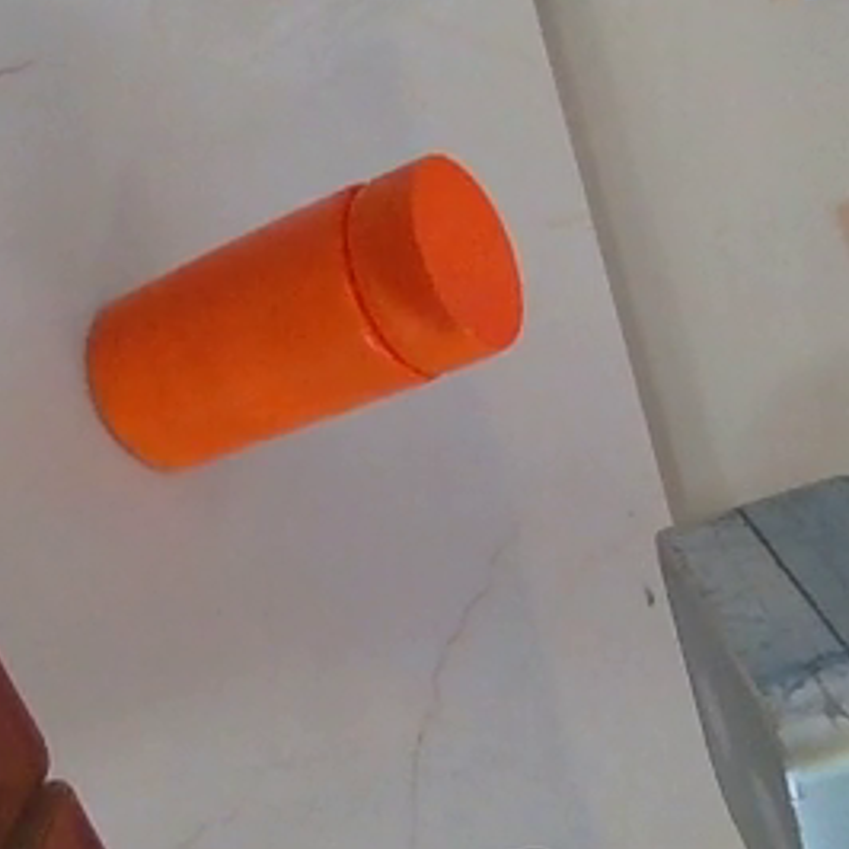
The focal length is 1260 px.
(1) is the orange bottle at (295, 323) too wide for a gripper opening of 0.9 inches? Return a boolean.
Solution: True
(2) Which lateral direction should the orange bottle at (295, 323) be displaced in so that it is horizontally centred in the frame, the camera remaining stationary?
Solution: right
